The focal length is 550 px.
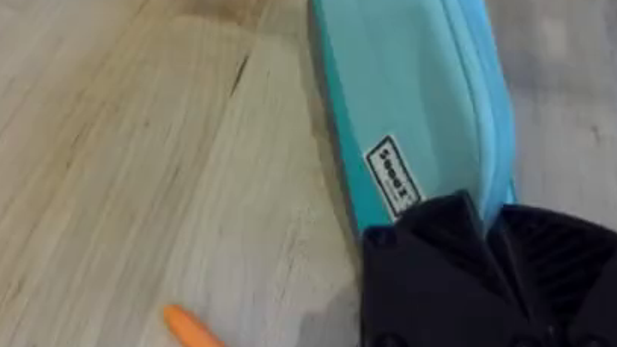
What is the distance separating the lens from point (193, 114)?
28.8 centimetres

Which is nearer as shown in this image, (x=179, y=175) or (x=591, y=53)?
(x=179, y=175)

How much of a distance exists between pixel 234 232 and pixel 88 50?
13.1 centimetres

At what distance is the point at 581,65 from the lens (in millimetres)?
348

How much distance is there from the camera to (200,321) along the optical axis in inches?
9.04

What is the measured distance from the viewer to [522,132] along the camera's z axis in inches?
12.30

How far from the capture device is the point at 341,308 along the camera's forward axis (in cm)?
24.4

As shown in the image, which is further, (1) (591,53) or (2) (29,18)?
(1) (591,53)

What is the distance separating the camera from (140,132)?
0.279 m

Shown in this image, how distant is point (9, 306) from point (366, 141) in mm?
156

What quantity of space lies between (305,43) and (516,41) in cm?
14.1

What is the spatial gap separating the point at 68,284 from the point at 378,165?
0.445ft

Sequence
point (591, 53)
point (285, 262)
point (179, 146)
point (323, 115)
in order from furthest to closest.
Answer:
point (591, 53) → point (323, 115) → point (179, 146) → point (285, 262)

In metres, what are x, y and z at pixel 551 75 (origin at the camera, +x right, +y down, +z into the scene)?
(0.155, -0.063, 0.340)

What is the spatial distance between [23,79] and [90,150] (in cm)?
5.6

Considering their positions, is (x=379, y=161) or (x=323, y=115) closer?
(x=379, y=161)

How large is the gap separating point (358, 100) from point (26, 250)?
0.152 m

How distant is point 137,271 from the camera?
0.795 ft

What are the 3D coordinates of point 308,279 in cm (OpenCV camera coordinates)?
(0.0, 4.7, 24.9)

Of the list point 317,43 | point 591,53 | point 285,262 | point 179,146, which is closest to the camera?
point 285,262

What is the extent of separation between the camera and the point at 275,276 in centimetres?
24.8

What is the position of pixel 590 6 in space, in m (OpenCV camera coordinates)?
(0.205, -0.121, 0.383)

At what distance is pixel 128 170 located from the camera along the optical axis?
0.876ft
